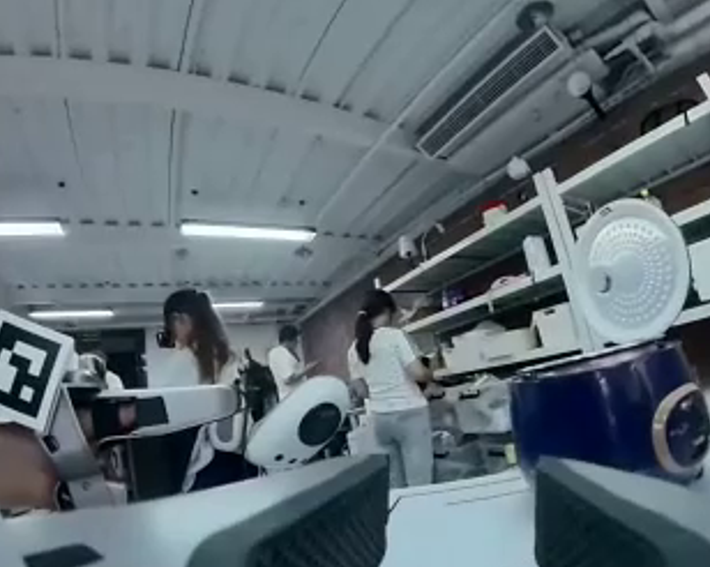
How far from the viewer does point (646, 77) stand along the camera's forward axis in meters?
1.469

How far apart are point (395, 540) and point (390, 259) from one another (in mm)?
3881

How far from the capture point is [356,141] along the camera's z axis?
2.415m

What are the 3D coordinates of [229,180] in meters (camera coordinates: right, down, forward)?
(-1.113, -0.877, 3.035)

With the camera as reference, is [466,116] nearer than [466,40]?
No

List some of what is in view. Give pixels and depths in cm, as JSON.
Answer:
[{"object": "cooker", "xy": [614, 402], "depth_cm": 30.1}]

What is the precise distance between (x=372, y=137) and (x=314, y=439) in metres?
2.029

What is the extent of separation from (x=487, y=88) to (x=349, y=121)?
968 mm

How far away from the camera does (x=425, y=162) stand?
304.8 centimetres

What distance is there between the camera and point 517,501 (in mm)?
472

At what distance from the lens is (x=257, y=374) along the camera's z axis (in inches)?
53.48

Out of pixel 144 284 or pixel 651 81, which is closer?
pixel 651 81

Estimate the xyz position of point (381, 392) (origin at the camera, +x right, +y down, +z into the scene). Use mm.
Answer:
(123, 569, 1770)

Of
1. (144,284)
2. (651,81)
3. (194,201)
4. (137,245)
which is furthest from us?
(144,284)

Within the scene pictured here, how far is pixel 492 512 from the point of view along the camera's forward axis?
1.508ft

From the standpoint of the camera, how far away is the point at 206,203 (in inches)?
130.28

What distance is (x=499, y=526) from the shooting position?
0.408 m

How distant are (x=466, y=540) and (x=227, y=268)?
492.1 cm
